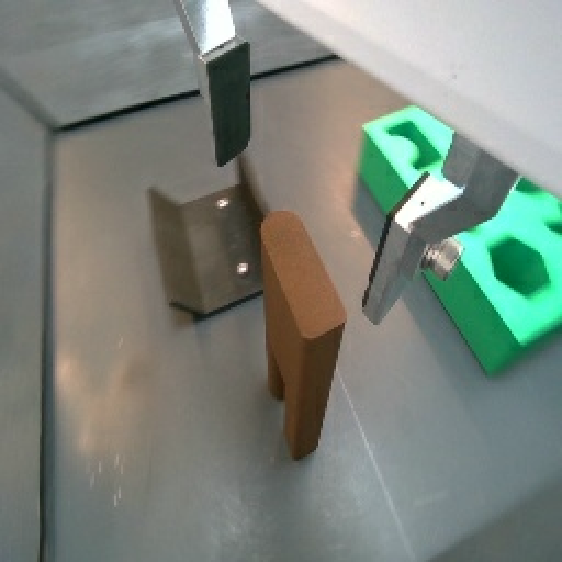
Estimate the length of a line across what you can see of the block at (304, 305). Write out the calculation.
Physical size ≈ 15.1 cm
Edges: (300, 221), (312, 451)
Size in pixels = √((312 − 300)² + (451 − 221)²) = 230 px
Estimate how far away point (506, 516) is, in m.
0.25
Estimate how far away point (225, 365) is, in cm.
31.4
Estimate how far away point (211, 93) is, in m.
0.14
